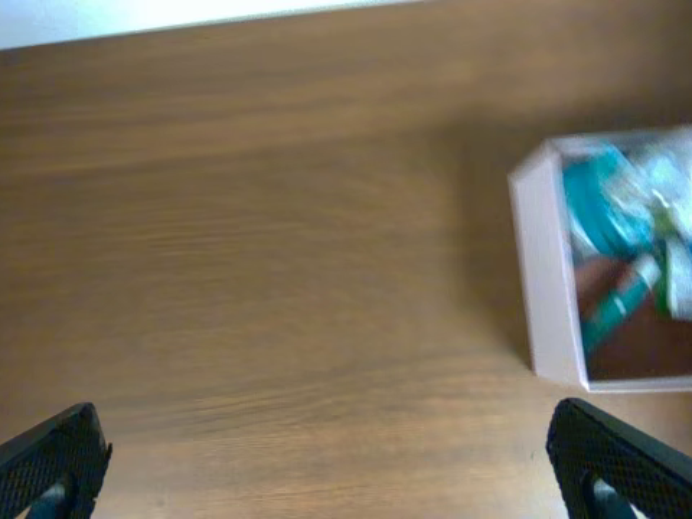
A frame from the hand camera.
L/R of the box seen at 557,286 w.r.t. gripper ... right
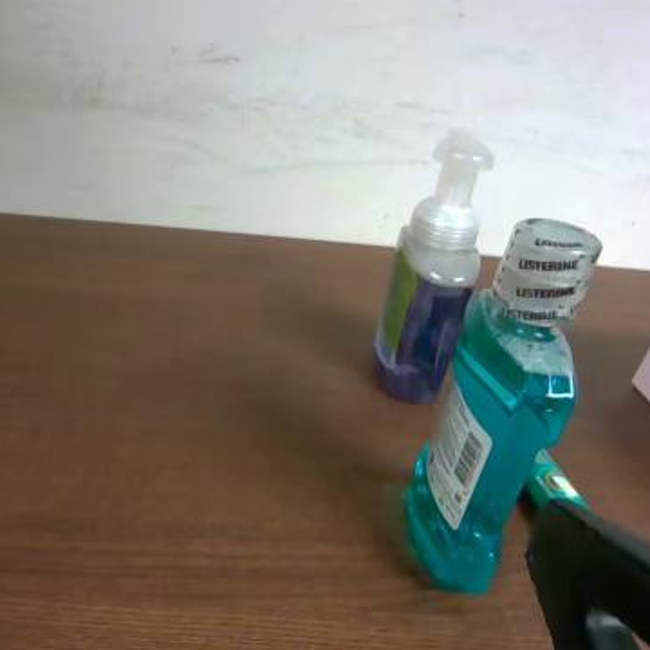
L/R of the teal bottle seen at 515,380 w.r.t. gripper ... right
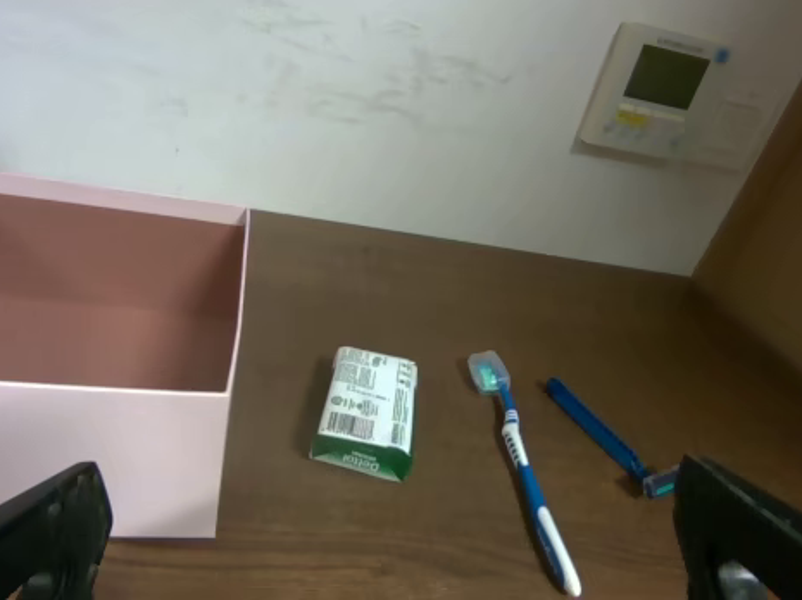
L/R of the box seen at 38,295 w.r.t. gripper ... left
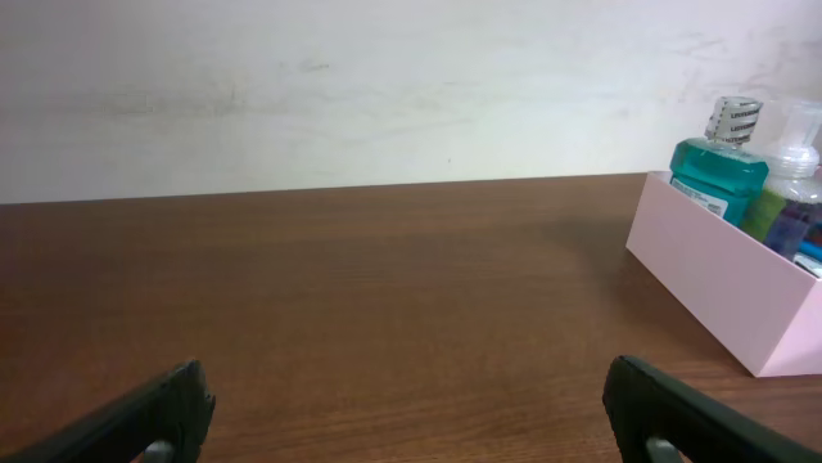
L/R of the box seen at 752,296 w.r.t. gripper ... right
